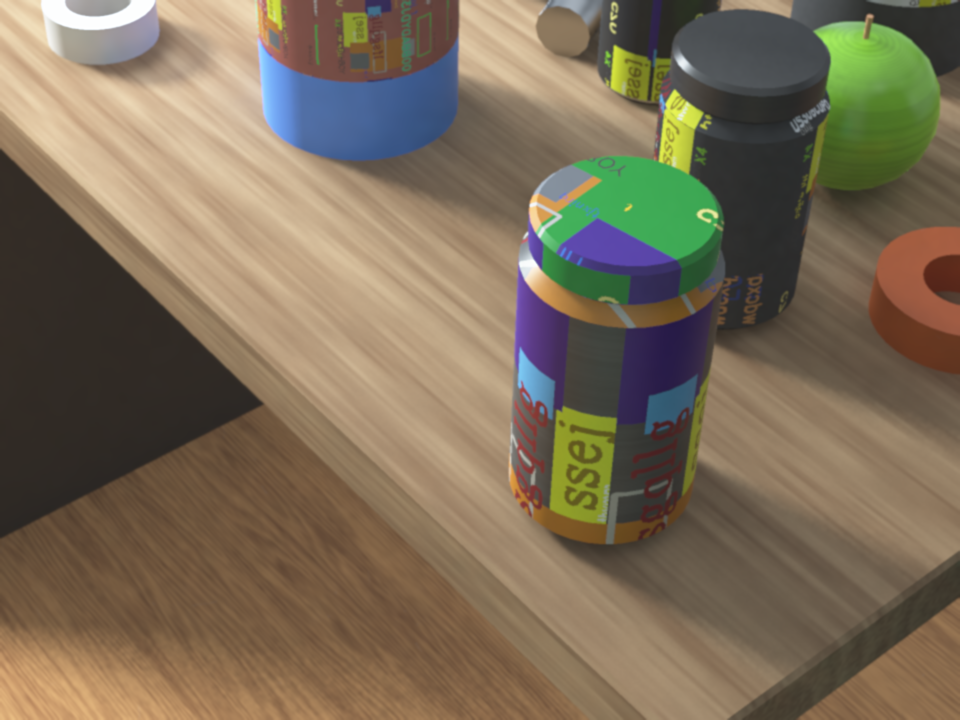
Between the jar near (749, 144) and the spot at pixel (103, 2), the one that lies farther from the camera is the spot at pixel (103, 2).
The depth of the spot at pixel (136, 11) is 80 cm.
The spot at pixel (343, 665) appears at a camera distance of 164 cm.
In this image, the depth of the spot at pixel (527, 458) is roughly 57 cm.
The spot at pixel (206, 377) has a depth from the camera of 182 cm.
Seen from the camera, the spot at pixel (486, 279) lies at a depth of 69 cm.
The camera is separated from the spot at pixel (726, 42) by 62 cm.
